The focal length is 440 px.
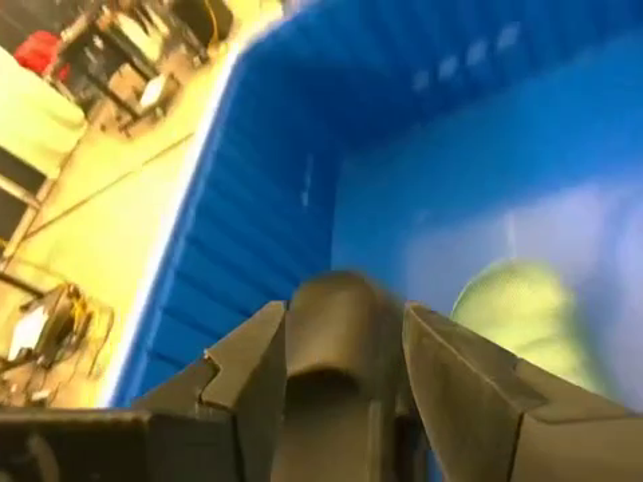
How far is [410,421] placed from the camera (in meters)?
0.27

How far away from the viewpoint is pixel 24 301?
343.9cm

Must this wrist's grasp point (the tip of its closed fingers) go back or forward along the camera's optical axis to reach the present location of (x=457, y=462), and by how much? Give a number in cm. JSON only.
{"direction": "back", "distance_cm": 3.2}

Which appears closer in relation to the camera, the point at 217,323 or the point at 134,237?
the point at 217,323

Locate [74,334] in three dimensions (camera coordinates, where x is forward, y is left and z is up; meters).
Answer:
(2.840, 1.667, -0.628)

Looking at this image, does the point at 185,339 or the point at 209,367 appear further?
the point at 185,339

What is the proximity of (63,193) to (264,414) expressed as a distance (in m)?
5.67

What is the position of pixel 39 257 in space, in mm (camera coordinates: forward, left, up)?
(4153, 2789, -166)

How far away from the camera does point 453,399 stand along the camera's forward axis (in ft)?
0.26

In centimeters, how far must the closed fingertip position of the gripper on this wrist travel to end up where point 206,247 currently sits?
24.3

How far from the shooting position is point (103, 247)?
3395mm

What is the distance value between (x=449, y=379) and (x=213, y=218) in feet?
0.96

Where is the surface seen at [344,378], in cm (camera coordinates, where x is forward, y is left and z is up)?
(26.0, -1.4, -8.3)

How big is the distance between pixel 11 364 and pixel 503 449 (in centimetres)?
358.3

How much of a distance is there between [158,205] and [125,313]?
0.94 metres

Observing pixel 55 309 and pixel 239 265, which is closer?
pixel 239 265

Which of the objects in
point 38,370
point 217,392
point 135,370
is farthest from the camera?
point 38,370

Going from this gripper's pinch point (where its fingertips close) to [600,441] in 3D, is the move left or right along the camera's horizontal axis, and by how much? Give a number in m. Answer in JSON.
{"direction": "right", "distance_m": 0.023}

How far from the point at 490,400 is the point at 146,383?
0.25 meters

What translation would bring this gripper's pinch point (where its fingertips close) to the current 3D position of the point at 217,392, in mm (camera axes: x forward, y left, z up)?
(-49, 21, -1)

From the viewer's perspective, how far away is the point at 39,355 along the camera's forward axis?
2.77 metres

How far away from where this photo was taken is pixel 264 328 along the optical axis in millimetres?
87

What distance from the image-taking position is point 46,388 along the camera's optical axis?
2602 millimetres

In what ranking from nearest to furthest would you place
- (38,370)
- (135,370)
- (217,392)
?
(217,392), (135,370), (38,370)

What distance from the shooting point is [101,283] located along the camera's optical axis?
3.06 meters

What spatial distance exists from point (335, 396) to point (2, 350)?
393.2 cm

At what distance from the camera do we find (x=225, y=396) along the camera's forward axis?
6.0cm
